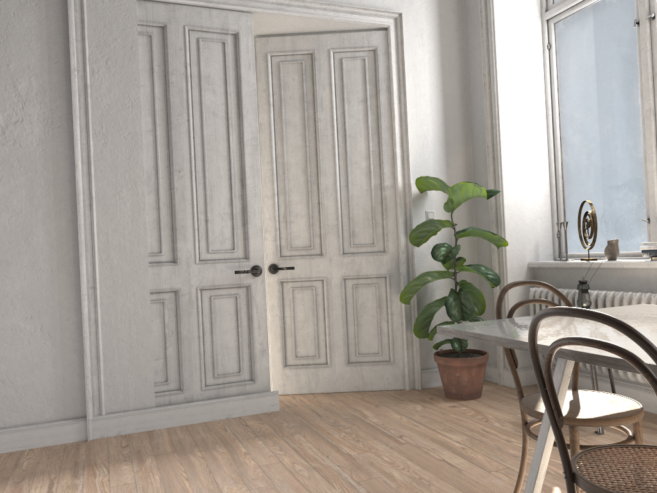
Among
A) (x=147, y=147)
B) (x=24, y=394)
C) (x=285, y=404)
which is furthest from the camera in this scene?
(x=285, y=404)

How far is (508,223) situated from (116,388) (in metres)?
3.02

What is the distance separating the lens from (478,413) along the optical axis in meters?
3.68

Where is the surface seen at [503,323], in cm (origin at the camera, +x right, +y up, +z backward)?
(67, -28, -216)

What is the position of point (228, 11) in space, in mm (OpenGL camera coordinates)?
(-697, 1674, -3977)

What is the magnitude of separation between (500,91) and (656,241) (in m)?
1.57

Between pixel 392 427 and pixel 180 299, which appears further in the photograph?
pixel 180 299

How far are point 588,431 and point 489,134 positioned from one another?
2277 millimetres

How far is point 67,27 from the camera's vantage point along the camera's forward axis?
140 inches

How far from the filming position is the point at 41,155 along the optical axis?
3.50 meters

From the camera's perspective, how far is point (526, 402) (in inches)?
89.0

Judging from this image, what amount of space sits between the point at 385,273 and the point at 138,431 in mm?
2079

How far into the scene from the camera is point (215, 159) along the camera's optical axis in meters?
3.93

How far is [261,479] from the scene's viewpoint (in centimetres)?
277

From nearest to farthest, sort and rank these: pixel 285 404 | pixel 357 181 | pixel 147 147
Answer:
pixel 147 147
pixel 285 404
pixel 357 181

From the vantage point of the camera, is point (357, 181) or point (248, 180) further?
point (357, 181)

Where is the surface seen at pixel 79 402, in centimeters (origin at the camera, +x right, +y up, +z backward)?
(-155, -94, -354)

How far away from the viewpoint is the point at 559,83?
4.44 metres

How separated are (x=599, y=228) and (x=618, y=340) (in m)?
2.74

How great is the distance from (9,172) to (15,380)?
1250mm

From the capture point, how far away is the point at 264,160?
445 cm

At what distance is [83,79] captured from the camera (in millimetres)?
3590

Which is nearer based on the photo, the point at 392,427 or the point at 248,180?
the point at 392,427
